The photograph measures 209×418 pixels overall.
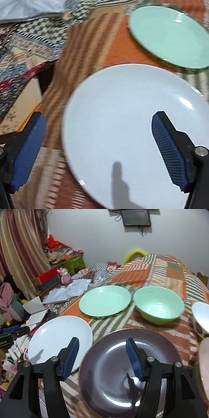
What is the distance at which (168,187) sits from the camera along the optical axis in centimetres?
17.4

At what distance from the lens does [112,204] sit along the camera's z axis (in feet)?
0.486

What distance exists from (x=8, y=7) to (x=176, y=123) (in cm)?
62.3

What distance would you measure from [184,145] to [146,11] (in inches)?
13.23

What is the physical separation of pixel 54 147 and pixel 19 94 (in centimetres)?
20.3

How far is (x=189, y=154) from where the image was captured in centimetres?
7.8

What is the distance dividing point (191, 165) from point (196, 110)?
18.1 centimetres

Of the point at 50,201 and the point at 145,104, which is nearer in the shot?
the point at 50,201

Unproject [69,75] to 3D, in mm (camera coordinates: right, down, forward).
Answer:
(-54, -43, 278)

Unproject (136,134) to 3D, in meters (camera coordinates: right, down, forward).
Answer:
(0.036, 0.035, 0.208)

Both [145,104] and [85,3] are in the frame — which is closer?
[145,104]

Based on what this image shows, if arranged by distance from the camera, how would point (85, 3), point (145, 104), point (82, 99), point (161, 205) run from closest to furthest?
1. point (161, 205)
2. point (82, 99)
3. point (145, 104)
4. point (85, 3)

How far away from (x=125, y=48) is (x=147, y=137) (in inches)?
5.78

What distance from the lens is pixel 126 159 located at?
0.189 m

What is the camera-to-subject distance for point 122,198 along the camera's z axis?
155 mm

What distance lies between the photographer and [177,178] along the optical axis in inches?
3.07

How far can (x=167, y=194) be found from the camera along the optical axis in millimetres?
167

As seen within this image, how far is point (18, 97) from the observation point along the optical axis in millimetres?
352

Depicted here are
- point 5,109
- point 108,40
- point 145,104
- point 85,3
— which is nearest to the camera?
point 145,104

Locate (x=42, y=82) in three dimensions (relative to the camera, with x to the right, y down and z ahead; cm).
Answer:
(-14.3, -4.8, 40.3)

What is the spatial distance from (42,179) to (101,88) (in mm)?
128

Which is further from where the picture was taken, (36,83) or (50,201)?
(36,83)

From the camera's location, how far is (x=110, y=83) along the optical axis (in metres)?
0.228
